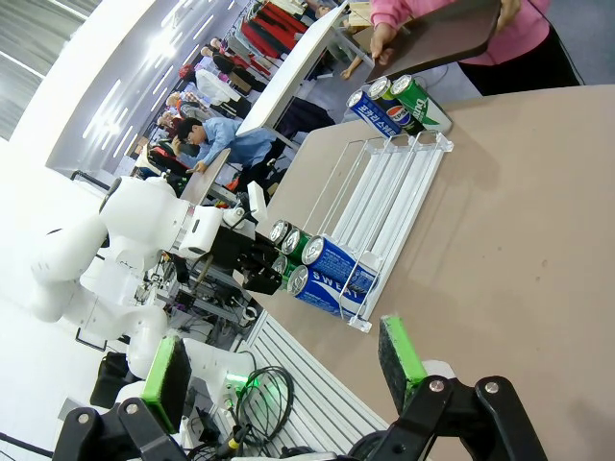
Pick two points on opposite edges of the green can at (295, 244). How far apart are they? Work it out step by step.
Real size ≈ 5.3 cm
Edges: (289, 257), (303, 231)
Size in pixels = √((303 − 289)² + (257 − 231)²) = 30 px
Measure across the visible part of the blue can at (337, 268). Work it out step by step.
Real size ≈ 4.6 cm
Edges: (332, 278), (347, 252)
Size in pixels = √((347 − 332)² + (278 − 252)²) = 30 px
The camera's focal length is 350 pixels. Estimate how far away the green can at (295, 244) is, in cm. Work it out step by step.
Depth = focal length × real size / size in pixels = 350 × 5.3 / 30 = 61.8 cm
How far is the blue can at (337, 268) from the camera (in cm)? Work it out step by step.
Depth = focal length × real size / size in pixels = 350 × 4.6 / 30 = 53.7 cm
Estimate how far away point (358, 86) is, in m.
3.313
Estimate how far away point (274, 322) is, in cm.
111.6
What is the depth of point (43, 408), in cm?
266.2
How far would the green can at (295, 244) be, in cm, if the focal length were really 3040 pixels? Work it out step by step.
Depth = focal length × real size / size in pixels = 3040 × 5.3 / 30 = 537.1 cm
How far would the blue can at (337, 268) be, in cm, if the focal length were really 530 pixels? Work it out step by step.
Depth = focal length × real size / size in pixels = 530 × 4.6 / 30 = 81.3 cm
